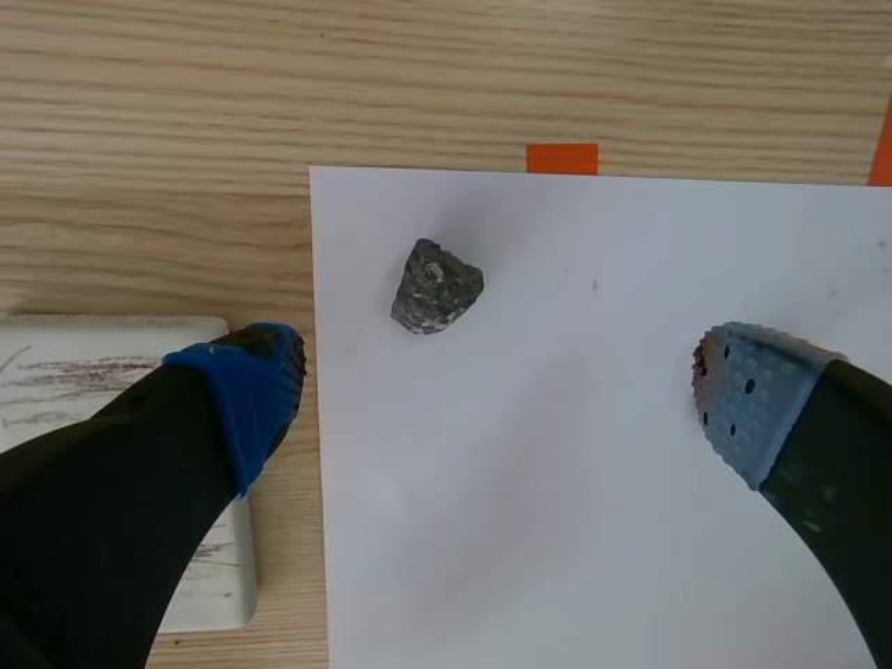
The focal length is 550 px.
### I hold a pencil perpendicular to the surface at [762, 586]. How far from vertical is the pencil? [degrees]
0°

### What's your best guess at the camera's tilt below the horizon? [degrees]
72°

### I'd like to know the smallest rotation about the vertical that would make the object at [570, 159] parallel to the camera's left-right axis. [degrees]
1°

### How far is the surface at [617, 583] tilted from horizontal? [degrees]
0°

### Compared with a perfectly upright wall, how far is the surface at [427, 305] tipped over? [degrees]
65°

